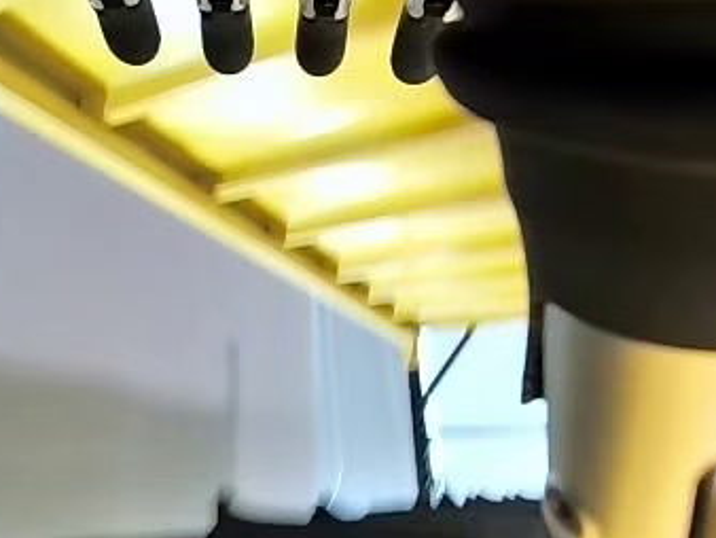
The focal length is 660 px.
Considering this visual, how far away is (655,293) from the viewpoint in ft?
0.22

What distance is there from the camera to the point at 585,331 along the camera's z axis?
2.87 inches

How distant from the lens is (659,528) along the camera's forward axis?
0.08 meters

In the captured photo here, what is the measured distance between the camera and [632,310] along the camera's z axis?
0.224 feet

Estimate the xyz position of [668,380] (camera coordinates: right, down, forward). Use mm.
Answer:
(30, 11, 71)

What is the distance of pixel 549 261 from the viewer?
0.07 metres

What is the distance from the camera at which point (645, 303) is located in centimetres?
6.7

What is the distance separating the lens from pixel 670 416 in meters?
0.07

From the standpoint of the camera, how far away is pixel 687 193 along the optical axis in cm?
6.0

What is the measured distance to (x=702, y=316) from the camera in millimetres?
66

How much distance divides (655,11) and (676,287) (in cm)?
2.4

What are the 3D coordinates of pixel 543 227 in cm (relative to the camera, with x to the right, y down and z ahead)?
(1.8, -0.4, 7.0)

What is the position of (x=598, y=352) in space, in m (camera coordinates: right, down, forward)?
(0.024, 0.008, 0.073)

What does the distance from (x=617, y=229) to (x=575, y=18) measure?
0.02 meters
